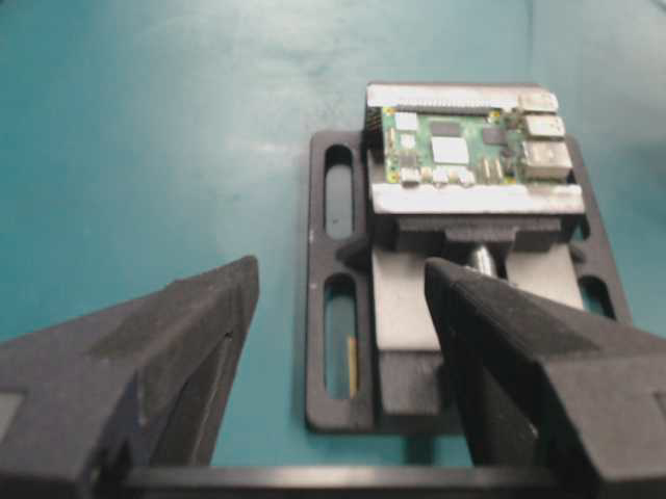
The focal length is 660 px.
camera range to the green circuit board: 34 cm.
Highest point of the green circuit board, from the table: 6 cm.
